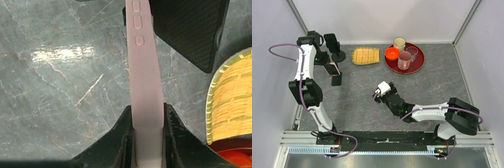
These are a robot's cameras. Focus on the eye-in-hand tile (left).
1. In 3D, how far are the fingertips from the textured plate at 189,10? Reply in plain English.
approx 76 millimetres
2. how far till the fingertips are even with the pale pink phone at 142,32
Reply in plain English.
Around 22 millimetres to go.
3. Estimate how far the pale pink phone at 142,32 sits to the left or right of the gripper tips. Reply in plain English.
4 millimetres left, more or less.
